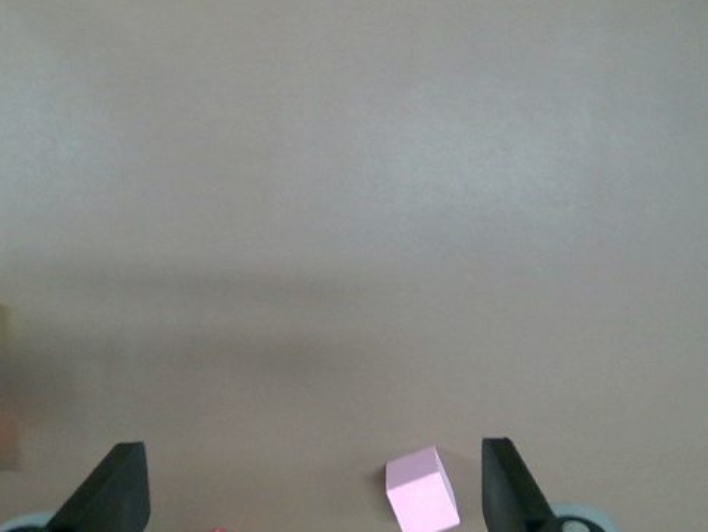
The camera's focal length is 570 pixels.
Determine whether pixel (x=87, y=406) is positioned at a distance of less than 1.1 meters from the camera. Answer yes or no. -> yes
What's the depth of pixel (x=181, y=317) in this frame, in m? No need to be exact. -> approx. 0.65 meters
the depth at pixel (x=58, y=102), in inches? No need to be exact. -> approx. 25 inches
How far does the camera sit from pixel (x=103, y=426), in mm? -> approx. 671 millimeters
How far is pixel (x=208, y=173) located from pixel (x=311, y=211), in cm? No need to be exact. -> approx. 12 centimeters
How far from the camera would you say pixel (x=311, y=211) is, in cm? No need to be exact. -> approx. 63 centimeters
